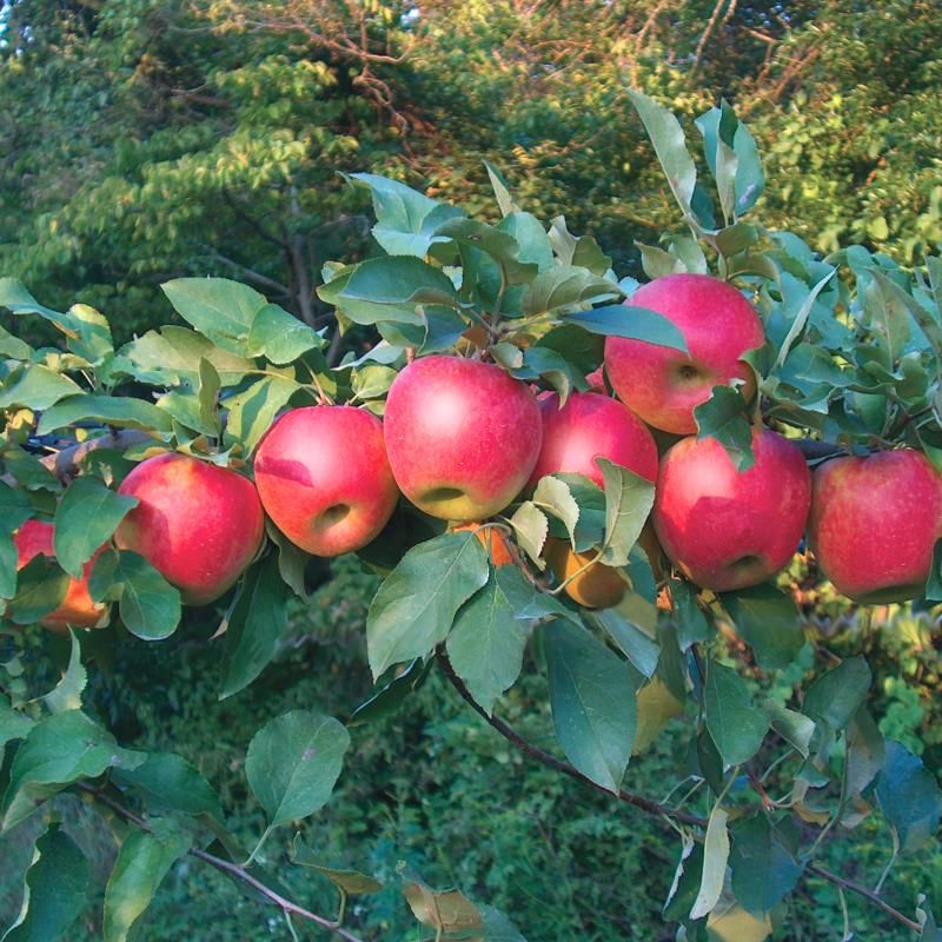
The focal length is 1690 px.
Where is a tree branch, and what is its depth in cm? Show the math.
Pixel: (558, 763)
Opposite edges: (438, 659), (704, 827)
Size in pixels = sqrt((704 - 438)**2 + (827 - 659)**2) = 315 px
True size ~ 17.6 cm
Distance from the camera = focal length * true size / size in pixels = 1690 * 17.6 / 315 = 94.4 cm
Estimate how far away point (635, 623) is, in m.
0.804
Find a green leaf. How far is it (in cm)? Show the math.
Pixel: (590, 703)
Opposite edges: (566, 622), (616, 793)
Size in pixels = sqrt((616 - 566)**2 + (793 - 622)**2) = 178 px
True size ~ 8.0 cm
Distance from the camera = focal length * true size / size in pixels = 1690 * 8.0 / 178 = 76.0 cm
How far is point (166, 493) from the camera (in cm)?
82.3
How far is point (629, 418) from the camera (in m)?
0.803
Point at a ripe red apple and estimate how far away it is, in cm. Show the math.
Pixel: (460, 437)
Opposite edges: (426, 357), (492, 515)
Size in pixels = sqrt((492 - 426)**2 + (515 - 357)**2) = 171 px
True size ~ 7.8 cm
Distance from the camera = focal length * true size / size in pixels = 1690 * 7.8 / 171 = 77.1 cm
